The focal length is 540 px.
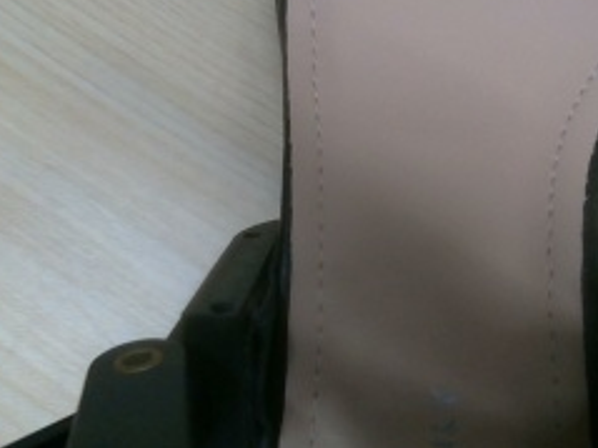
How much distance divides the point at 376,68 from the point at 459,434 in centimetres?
5.5

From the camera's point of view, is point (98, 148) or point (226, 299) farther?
point (98, 148)

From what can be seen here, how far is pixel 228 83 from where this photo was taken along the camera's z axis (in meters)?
0.117

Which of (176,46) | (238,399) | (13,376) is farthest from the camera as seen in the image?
(13,376)

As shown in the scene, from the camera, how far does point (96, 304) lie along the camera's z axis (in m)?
0.131

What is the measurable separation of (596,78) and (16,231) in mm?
124

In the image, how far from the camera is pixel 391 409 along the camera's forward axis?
77 millimetres

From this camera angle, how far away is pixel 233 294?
2.96 inches

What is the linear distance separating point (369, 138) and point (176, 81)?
0.183 feet

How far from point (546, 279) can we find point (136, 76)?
0.093m

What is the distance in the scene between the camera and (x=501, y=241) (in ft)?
0.251

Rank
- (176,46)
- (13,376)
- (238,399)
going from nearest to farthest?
(238,399) < (176,46) < (13,376)

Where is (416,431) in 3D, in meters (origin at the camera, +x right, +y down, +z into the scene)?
(0.017, 0.030, 0.076)

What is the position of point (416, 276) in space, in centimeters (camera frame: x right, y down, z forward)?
(1.7, 0.8, 7.9)

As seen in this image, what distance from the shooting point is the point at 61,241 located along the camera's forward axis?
13.1 centimetres

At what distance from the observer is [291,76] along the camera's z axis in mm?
83

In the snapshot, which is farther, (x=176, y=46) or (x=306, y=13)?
(x=176, y=46)

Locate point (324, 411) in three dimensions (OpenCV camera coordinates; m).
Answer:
(0.004, 0.027, 0.079)

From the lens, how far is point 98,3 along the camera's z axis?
0.395 ft

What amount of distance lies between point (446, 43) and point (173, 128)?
65mm

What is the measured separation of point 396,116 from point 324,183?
0.015 meters

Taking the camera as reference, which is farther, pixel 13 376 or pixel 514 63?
pixel 13 376

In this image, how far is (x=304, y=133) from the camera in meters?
0.083
